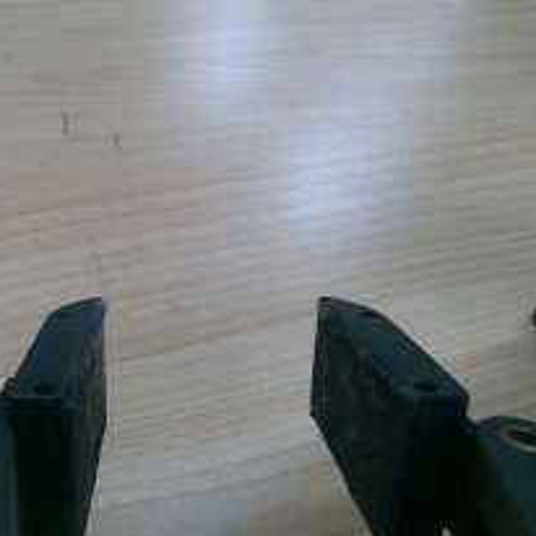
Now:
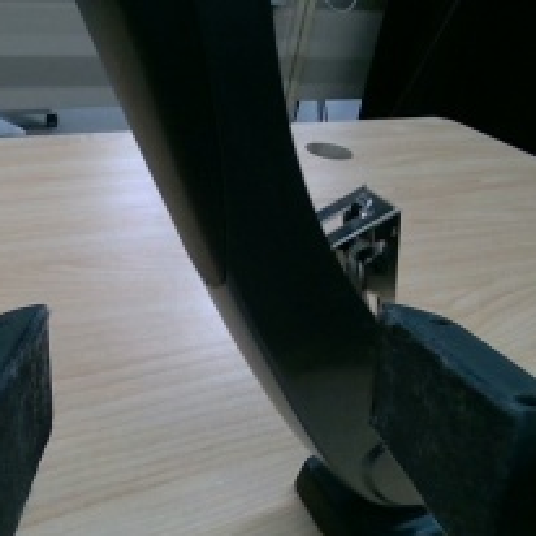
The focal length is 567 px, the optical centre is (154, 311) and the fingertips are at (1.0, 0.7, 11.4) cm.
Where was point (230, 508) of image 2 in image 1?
[449, 338]
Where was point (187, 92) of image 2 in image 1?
out of view
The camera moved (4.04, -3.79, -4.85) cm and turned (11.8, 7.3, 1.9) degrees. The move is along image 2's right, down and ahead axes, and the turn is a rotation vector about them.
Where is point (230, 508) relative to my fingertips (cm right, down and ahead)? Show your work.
Same point in image 1: (449, 338)
Lens distortion: small
With the camera's turn undone = (449, 338) rotated by (-11.8, -7.3, -1.9) degrees = (372, 445)
Disparity in x = 372 - 230 = 142 px
Pixels from centre = 372 - 154 = 218 px
Depth = (focal length * move right - pixels from centre * move ahead) / disparity = (567 * 4.04 - 218 * (-4.85)) / 142 = (2290.68 - (-1057.3)) / 142 = 3347.98 / 142 = 23.6 cm
Right of the camera = (x - centre x) * depth / focal length = (230 - 154) * 23.6 / 567 = 3.2 cm
Down from the camera = (y - centre y) * depth / focal length = (508 - 311) * 23.6 / 567 = 8.2 cm
From the fingertips = (right, down, depth) - fingertips = (3.2, 8.2, 23.6) - (1.0, 0.7, 11.4) = (2.2, 7.5, 12.2) cm
Is that point where the fingertips would close? no
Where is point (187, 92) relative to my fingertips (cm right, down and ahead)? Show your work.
Same point in image 1: out of view, so can't triangulate
Depth ≈ 9.0 cm
Right of the camera = (x - centre x) * depth / focal length = (187 - 154) * 9.0 / 567 = 0.5 cm
Down from the camera = (y - centre y) * depth / focal length = (92 - 311) * 9.0 / 567 = -3.5 cm
From the fingertips = (right, down, depth) - fingertips = (0.5, -3.5, 9.0) - (1.0, 0.7, 11.4) = (-0.5, -4.2, -2.4) cm
Is that point where the fingertips would close? no
